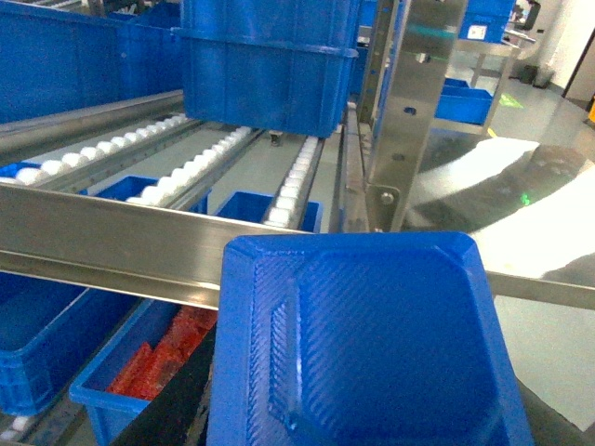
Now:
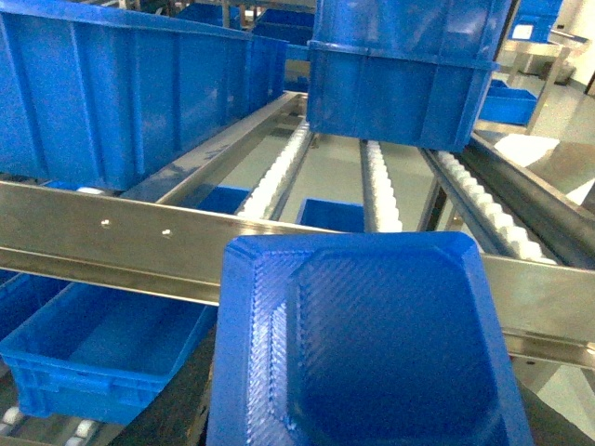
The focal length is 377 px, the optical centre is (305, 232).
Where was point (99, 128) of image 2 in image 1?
out of view
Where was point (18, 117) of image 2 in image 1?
out of view
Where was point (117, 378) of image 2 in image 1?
out of view
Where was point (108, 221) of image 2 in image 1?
out of view
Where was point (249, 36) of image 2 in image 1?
[115, 23]
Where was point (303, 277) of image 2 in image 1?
moved
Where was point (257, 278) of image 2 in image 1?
moved
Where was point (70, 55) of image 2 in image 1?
out of view
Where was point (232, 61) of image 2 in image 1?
[91, 46]
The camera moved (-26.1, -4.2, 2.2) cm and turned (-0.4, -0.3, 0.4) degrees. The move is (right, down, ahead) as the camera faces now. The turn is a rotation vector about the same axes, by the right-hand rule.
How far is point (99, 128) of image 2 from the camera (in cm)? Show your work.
Same point in image 1: out of view, so can't triangulate
Depth by eye ≈ 36.2 cm
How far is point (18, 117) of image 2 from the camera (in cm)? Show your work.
Same point in image 1: out of view, so can't triangulate
Depth by eye ≈ 36.0 cm
